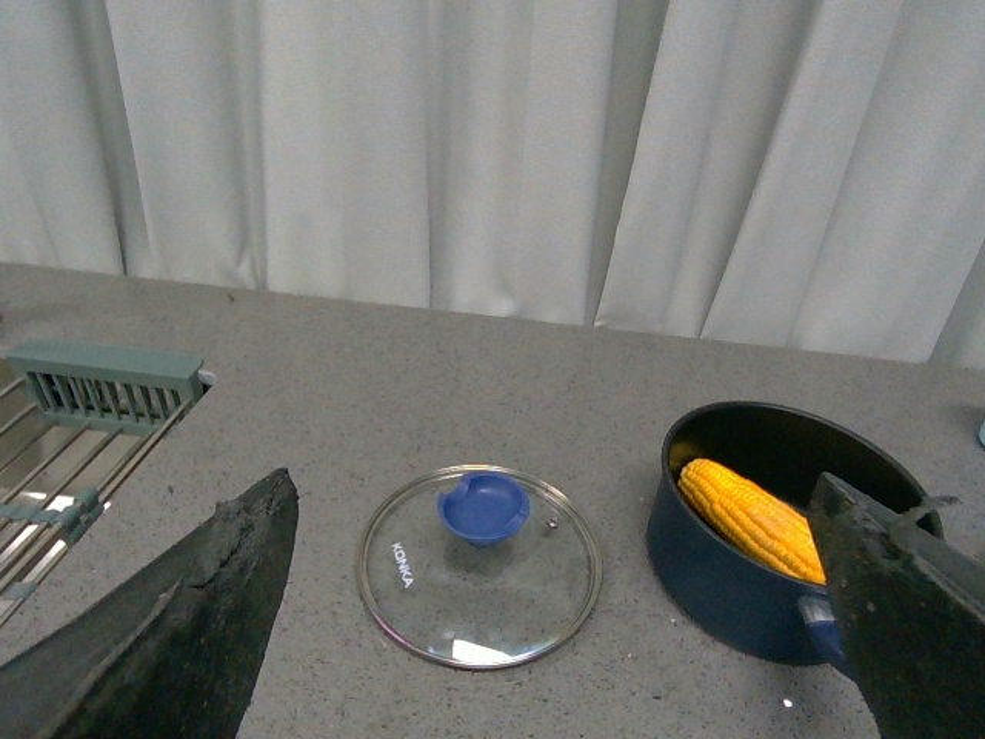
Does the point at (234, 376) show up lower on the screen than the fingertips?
no
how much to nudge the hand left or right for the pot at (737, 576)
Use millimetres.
right 132
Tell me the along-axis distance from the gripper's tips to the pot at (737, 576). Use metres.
0.168
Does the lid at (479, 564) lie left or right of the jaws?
left
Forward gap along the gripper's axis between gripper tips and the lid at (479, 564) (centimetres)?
22.6
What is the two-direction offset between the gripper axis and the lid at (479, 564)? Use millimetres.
left 18 / down 257
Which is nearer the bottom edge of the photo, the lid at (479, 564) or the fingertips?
the lid at (479, 564)
